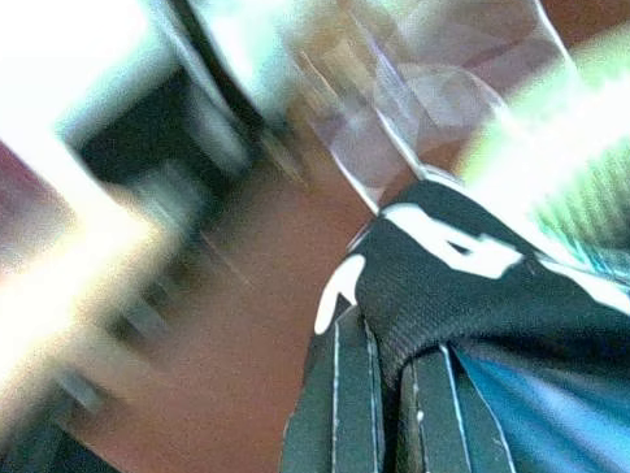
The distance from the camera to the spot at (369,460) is 0.07m.
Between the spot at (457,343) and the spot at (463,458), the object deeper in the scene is the spot at (457,343).
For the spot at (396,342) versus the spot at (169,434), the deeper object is the spot at (169,434).
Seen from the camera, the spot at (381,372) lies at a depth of 0.08m.
